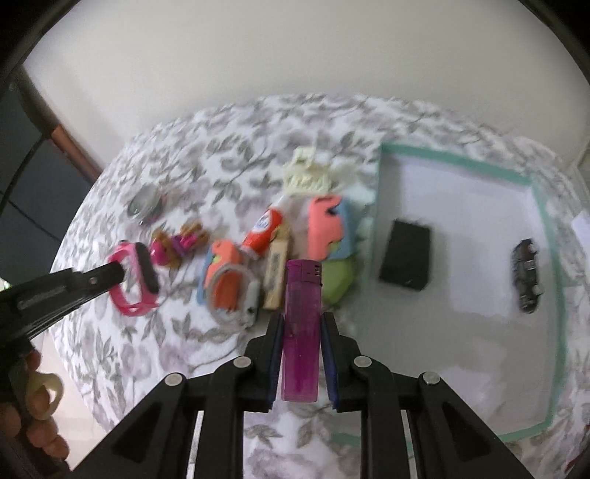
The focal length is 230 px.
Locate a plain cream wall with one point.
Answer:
(295,55)

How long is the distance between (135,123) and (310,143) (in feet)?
2.509

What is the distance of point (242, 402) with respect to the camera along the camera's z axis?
0.218 feet

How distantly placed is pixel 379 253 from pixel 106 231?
49.6cm

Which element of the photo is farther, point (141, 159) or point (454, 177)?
point (141, 159)

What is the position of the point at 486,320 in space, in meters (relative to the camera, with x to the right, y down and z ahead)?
(0.172, 0.055, 0.151)

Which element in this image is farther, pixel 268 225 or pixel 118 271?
pixel 268 225

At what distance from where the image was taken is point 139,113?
519mm

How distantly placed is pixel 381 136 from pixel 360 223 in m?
0.152

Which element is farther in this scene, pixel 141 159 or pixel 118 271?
pixel 141 159

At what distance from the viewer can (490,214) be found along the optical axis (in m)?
0.189

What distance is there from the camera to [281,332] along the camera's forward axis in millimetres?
105

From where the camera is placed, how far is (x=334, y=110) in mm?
323

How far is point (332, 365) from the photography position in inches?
3.16

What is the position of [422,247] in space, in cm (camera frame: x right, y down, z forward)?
(10.1, -1.0, 16.7)

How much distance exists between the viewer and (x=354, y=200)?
0.237m

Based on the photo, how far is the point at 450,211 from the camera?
203 millimetres

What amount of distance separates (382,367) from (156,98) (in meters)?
0.814
